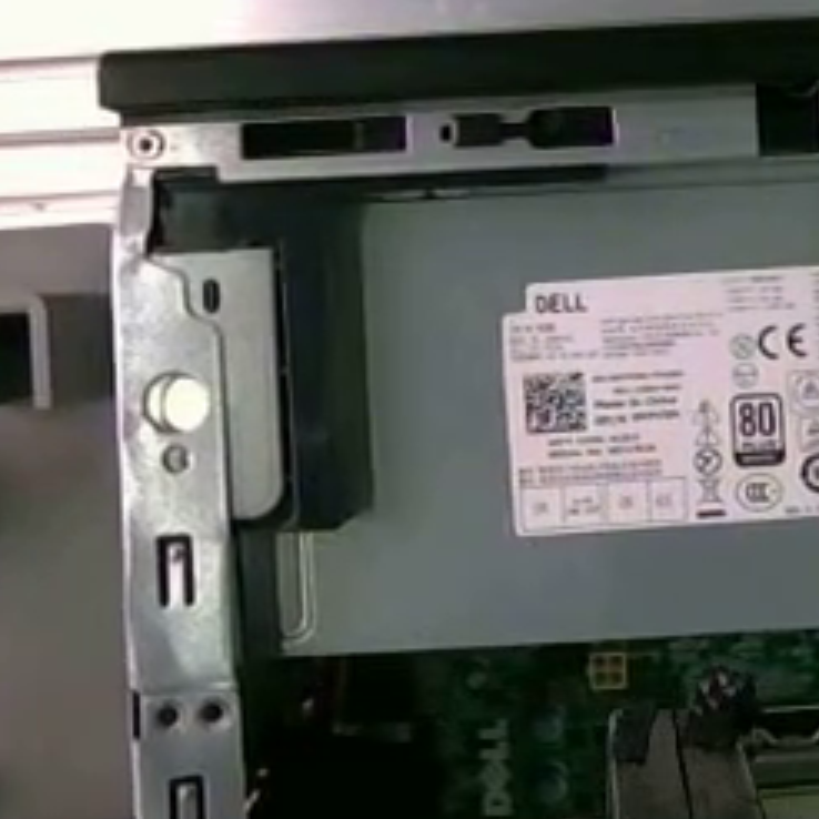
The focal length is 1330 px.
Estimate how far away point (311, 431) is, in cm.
21.3
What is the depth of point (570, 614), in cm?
22.2
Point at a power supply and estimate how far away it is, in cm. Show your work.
Pixel: (680, 401)
Opposite edges: (646, 185), (671, 633)
Size in the image = sqrt((671 - 646)^2 + (633 - 185)^2) = 449 px
True size ≈ 7.6 cm
Depth = focal length * true size / size in the image = 1330 * 7.6 / 449 = 22.5 cm
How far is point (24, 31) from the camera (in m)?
0.38
